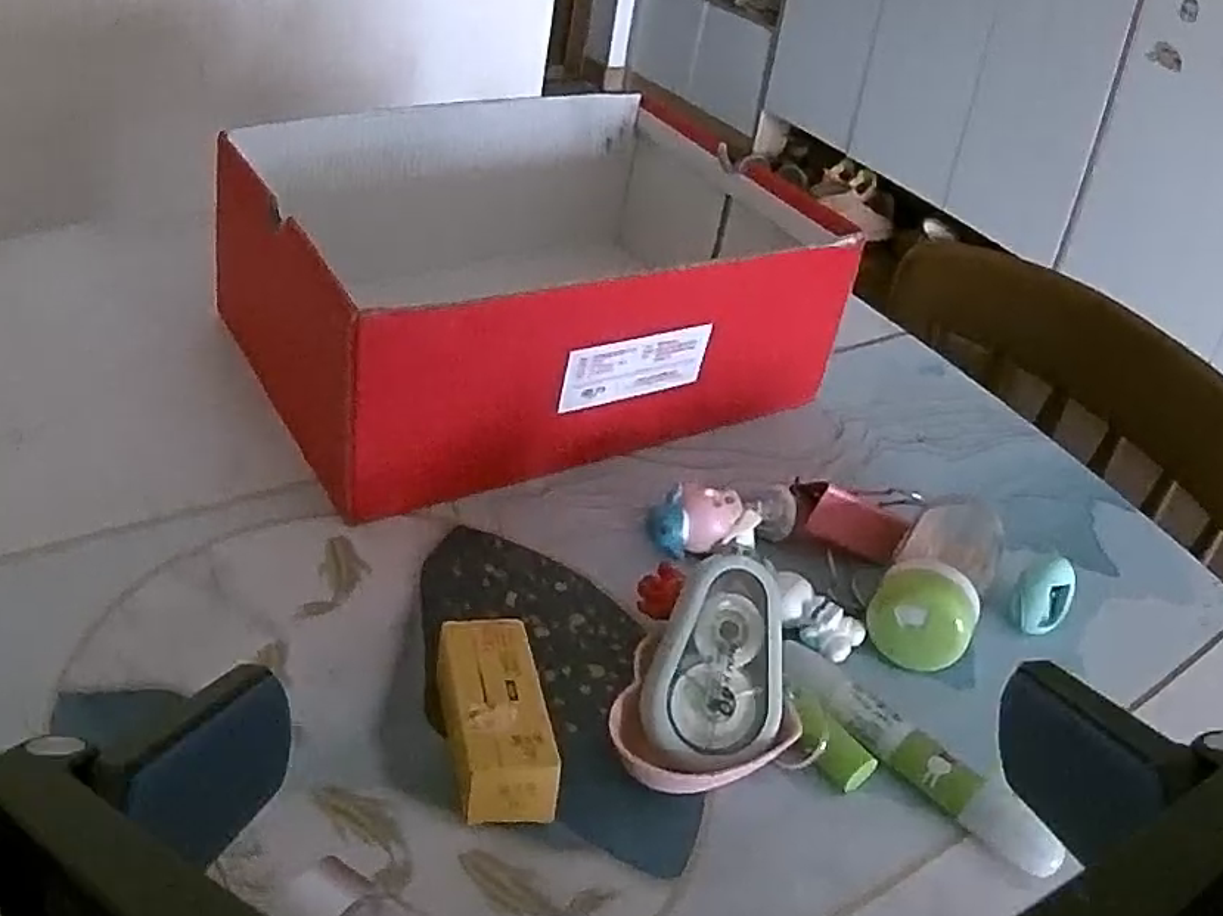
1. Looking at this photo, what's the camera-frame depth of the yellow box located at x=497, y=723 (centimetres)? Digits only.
36.4
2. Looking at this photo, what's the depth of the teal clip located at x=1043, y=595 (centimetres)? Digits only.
47.8
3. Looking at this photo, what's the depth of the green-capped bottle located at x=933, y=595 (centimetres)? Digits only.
44.1
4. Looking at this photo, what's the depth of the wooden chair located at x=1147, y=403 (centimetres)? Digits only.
72.2
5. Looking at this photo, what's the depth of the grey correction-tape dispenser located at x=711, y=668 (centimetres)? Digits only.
39.6
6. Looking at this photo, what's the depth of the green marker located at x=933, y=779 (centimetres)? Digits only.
39.3
